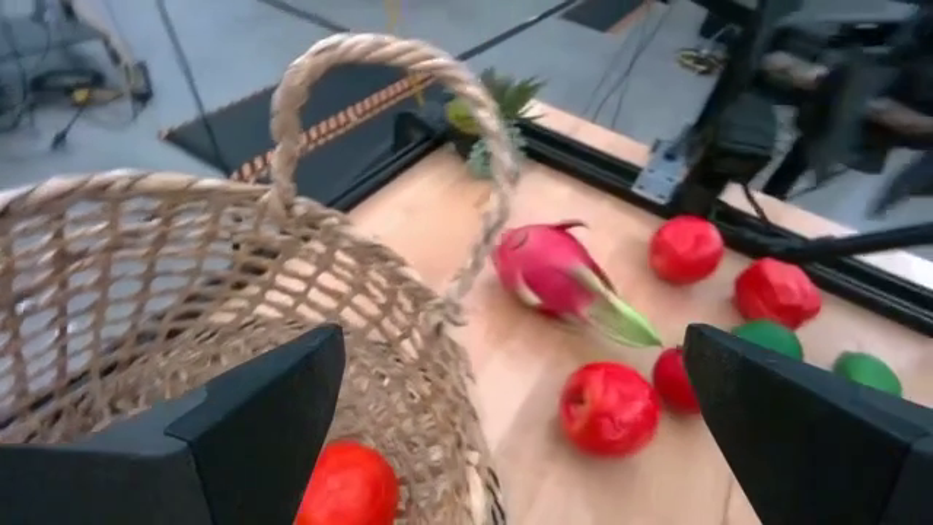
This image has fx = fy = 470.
Prompt: If a gripper meant to grasp the rightmost of the red fruit @ (610, 403) or the green lime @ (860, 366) in the image slipped onto the other one, which did it end up grasping?
Response: The red fruit.

Prompt: To grab the green lime from the side while staying clear of the red fruit @ (610, 403), approach from its right or left side, camera's view?
Response: Right.

Prompt: Was the camera aimed too far left to have the basket @ (172, 270) centred?
Response: No.

